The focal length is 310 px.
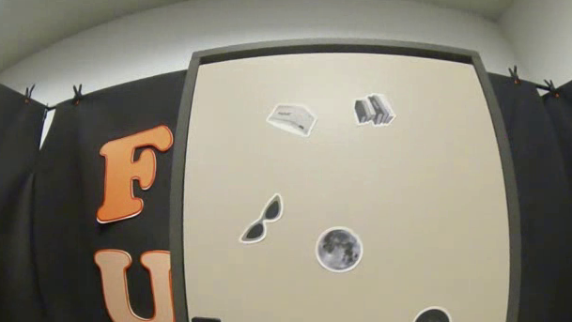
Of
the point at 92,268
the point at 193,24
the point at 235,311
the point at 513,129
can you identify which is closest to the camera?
the point at 235,311

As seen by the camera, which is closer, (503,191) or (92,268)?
(503,191)

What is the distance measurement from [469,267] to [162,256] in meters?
0.822

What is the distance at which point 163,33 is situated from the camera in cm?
159.3

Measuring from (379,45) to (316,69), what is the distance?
0.110 meters

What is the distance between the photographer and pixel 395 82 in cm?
37.5

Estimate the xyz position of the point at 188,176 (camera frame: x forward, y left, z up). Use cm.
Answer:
(34.3, 11.4, -1.6)

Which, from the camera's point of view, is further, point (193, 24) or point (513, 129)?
point (193, 24)

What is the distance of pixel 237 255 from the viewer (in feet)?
1.014

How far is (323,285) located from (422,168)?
191mm

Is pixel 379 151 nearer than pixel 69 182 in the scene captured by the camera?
Yes

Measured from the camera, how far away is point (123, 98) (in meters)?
1.069

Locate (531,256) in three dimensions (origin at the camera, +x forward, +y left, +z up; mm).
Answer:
(848, -967, -355)

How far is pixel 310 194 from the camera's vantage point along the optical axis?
1.075ft

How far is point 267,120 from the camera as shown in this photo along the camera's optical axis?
14.23 inches

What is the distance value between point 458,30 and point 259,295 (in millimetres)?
2090

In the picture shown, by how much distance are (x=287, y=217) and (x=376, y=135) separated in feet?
0.492

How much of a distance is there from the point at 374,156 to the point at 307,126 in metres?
0.086

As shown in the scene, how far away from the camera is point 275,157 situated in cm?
34.5

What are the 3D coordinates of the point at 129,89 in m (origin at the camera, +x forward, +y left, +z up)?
(1.086, 0.623, 0.364)

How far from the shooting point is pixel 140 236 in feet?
2.841

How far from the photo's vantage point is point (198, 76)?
0.393 m

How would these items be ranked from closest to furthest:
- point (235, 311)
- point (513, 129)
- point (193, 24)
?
point (235, 311) < point (513, 129) < point (193, 24)
